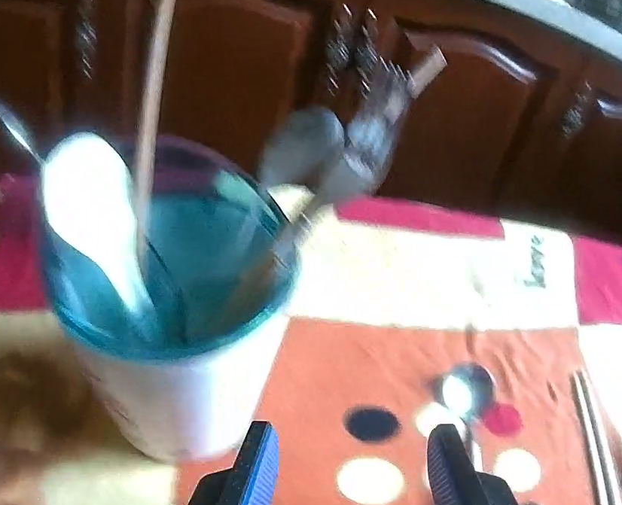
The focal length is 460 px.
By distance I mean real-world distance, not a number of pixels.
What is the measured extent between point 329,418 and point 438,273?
0.542 ft

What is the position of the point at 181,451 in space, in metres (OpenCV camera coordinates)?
(-0.073, 0.106, 0.230)

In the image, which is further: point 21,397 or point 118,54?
point 118,54

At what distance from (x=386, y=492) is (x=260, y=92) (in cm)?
62.9

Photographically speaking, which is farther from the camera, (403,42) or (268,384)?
(403,42)

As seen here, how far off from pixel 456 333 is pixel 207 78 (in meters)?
0.555

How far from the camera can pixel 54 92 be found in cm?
66.6

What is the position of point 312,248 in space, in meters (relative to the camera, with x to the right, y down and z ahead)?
(0.001, -0.003, 0.367)

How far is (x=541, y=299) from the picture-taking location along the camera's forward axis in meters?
0.393

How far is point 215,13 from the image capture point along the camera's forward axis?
0.626 m

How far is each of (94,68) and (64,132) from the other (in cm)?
13.2

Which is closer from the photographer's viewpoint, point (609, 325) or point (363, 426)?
point (363, 426)

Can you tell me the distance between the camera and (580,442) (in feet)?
0.961

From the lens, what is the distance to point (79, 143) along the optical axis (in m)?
0.193

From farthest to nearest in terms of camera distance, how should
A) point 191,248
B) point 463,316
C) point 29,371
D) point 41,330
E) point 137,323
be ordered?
point 463,316
point 41,330
point 29,371
point 191,248
point 137,323

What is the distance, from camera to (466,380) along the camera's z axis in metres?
0.322

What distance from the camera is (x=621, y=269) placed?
0.424 meters

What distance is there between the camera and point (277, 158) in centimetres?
23.6

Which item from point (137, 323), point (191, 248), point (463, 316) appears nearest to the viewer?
point (137, 323)

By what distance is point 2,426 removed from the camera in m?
0.231

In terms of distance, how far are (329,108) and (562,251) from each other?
1.485ft

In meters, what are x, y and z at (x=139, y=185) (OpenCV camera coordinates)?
(-0.087, -0.036, 0.225)

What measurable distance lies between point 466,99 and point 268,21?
347mm
